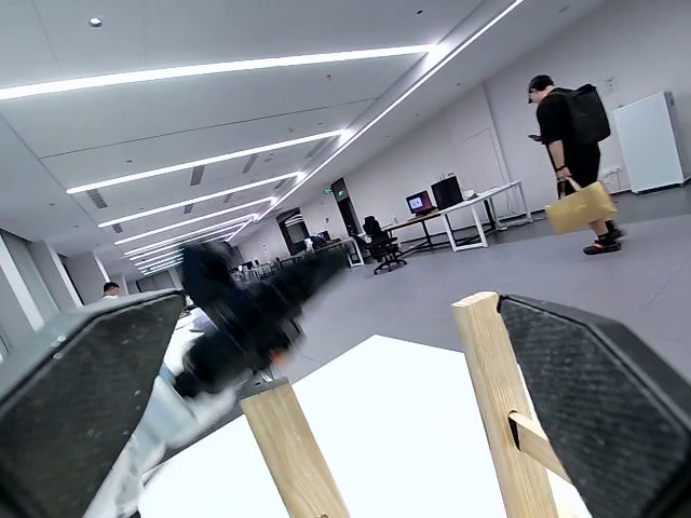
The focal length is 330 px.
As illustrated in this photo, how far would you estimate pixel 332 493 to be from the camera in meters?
0.23

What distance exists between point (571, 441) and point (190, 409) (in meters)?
0.23

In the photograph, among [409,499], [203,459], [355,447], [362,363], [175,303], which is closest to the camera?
[175,303]

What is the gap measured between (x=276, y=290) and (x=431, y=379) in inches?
18.50

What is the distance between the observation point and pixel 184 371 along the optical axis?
22.6 centimetres

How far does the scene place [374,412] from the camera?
0.57 m

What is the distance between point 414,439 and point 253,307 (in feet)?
1.19

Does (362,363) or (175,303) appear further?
(362,363)

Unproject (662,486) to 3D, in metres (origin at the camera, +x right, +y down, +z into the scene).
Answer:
(0.048, 0.032, 0.048)

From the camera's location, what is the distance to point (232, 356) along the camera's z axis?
0.22 meters

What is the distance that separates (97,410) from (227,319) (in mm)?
160

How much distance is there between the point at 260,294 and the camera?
221mm

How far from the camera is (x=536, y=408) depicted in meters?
0.08

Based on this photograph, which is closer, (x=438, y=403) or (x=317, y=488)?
(x=317, y=488)

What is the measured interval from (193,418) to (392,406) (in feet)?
1.32

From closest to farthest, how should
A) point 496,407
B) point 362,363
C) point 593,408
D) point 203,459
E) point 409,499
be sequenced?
point 593,408 → point 496,407 → point 409,499 → point 203,459 → point 362,363

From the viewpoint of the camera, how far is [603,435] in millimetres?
60

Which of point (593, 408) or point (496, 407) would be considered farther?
point (496, 407)

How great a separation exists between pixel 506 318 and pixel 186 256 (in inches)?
7.79

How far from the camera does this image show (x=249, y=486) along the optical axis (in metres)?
0.50

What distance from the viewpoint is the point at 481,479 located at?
36.9 cm

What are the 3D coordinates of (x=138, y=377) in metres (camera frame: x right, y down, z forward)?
(-0.047, 0.023, 0.075)

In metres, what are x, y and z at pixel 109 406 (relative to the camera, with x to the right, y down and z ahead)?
(-0.047, 0.025, 0.065)
